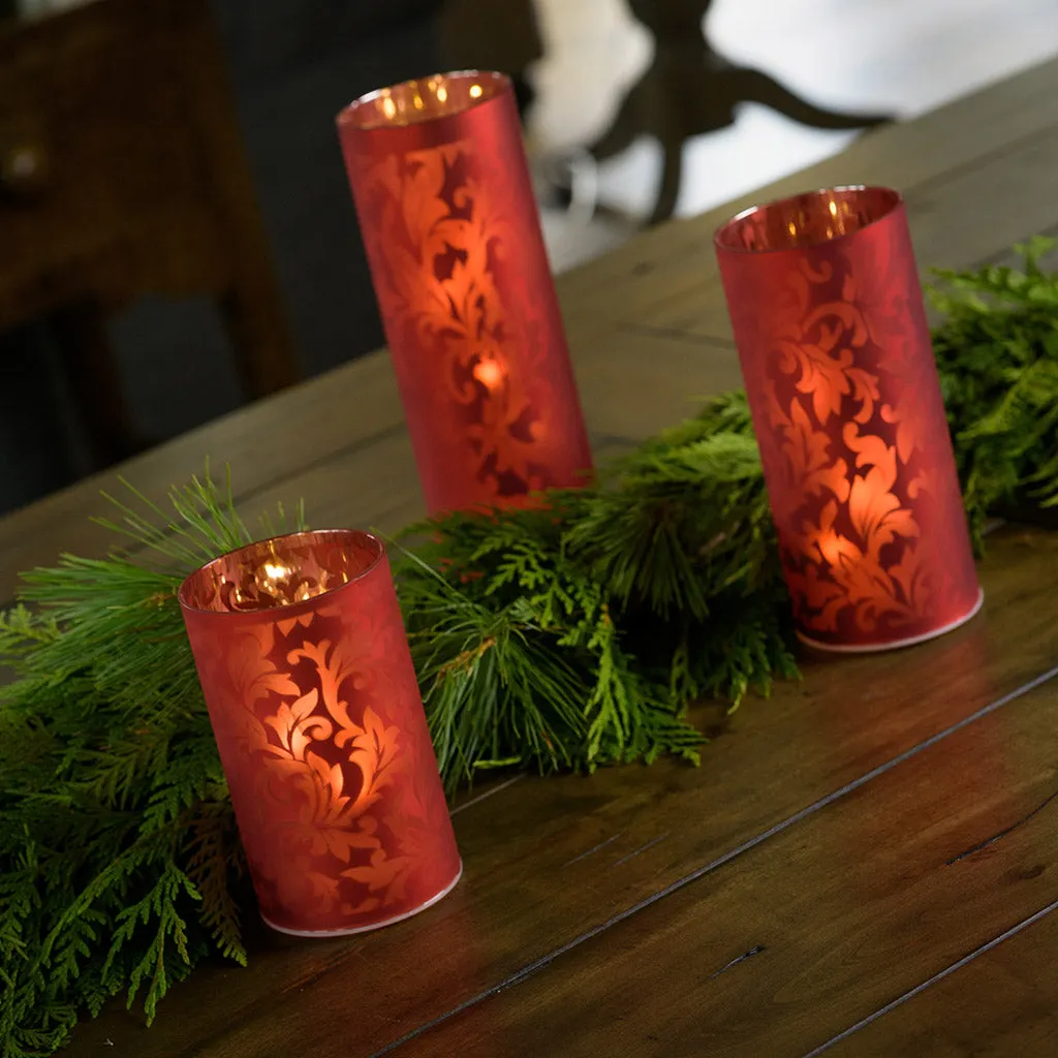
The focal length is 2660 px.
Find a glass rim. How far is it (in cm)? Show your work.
Pixel: (272, 541)
Opposite edges: (179, 601), (384, 546)
Apparent span = √((384 − 179)² + (601 − 546)²) = 212 px
Real span ≈ 8.9 cm
Depth = focal length × real span / apparent span = 2660 × 8.9 / 212 = 111.7 cm
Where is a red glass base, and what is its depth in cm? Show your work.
Pixel: (896, 642)
Opposite edges: (805, 646), (976, 614)
Apparent span = √((976 − 805)² + (646 − 614)²) = 174 px
Real span ≈ 8.1 cm
Depth = focal length × real span / apparent span = 2660 × 8.1 / 174 = 123.8 cm
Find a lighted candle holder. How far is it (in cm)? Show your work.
Pixel: (848, 419)
Opposite edges: (804, 196), (896, 645)
Apparent span = √((896 − 804)² + (645 − 196)²) = 458 px
Real span ≈ 21.1 cm
Depth = focal length × real span / apparent span = 2660 × 21.1 / 458 = 122.5 cm
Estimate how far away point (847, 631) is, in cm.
124.5
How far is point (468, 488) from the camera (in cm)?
133.6
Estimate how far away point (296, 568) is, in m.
1.161
